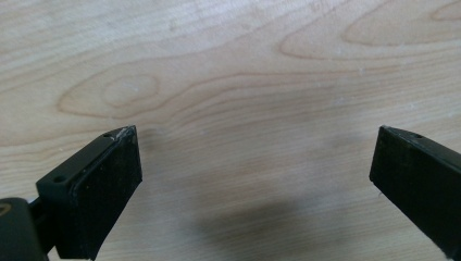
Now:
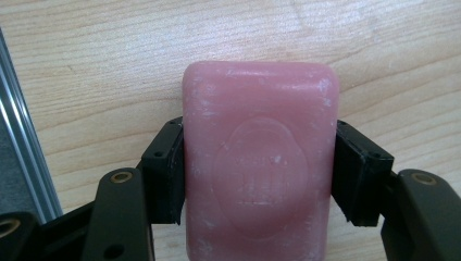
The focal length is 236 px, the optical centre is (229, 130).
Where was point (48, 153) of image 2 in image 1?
out of view
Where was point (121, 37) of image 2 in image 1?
out of view
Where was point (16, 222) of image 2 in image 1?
on the gripper
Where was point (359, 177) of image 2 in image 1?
on the gripper
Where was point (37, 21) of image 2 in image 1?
out of view
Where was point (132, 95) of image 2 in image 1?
out of view
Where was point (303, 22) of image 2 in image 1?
out of view
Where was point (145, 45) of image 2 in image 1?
out of view
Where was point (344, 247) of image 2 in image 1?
out of view
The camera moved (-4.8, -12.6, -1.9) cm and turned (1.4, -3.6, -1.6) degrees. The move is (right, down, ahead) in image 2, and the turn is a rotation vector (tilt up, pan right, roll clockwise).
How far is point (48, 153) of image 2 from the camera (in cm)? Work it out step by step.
Same point in image 1: out of view, so can't triangulate
Estimated depth: about 10.9 cm
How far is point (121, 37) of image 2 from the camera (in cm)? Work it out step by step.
Same point in image 1: out of view, so can't triangulate
Estimated depth: about 10.1 cm
